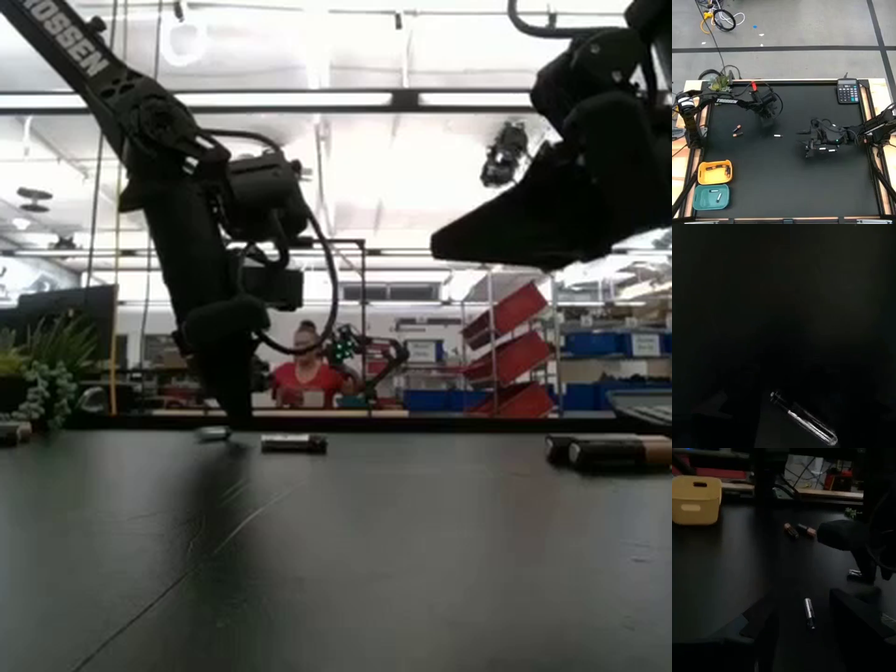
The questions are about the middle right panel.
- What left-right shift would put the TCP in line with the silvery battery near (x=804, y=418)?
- 1.0 cm right
